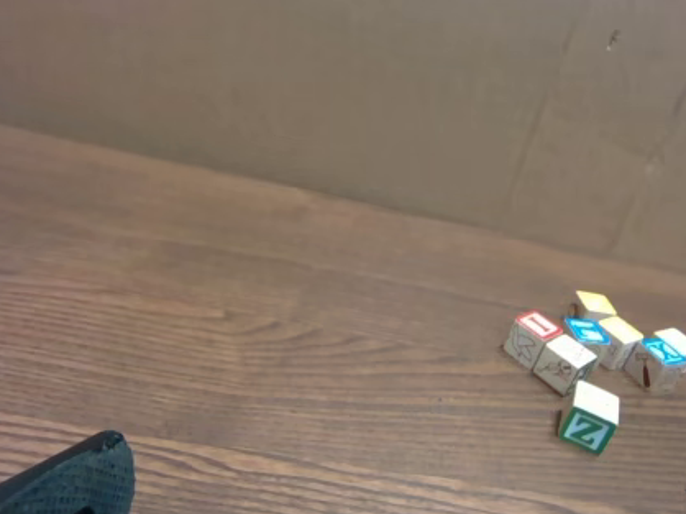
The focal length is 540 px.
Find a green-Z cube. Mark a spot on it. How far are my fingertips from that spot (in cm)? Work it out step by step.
Where the fingertips would meet: pixel (399, 463), depth ≈ 9.5 cm
Green-Z cube: pixel (589, 422), depth ≈ 34.5 cm
Forward = object depth − fingertip depth = 34.5 − 9.5 = 25.0 cm
Right of the fingertips ≈ 12.1 cm
Down from the fingertips ≈ 6.2 cm
Distance = √(forward² + right² + down²) = √(25.0² + 12.1² + 6.2²) = 28.5 cm
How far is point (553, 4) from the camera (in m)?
0.52
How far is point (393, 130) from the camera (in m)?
0.58
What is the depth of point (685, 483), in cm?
8.9
